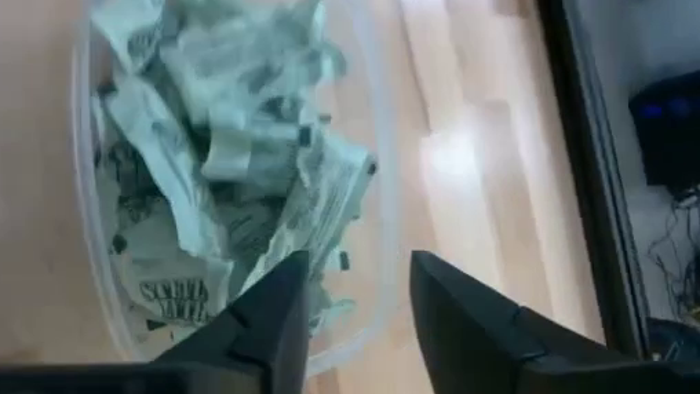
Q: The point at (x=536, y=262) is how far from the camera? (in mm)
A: Maybe 282 mm.
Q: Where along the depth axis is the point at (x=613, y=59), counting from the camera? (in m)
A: Maybe 2.192 m.
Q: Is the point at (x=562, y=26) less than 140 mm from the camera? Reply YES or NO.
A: NO
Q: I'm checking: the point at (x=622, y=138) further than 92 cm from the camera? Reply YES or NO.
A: YES
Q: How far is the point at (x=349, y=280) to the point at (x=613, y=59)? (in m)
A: Around 2.454 m.
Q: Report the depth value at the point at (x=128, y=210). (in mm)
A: 117 mm or so.
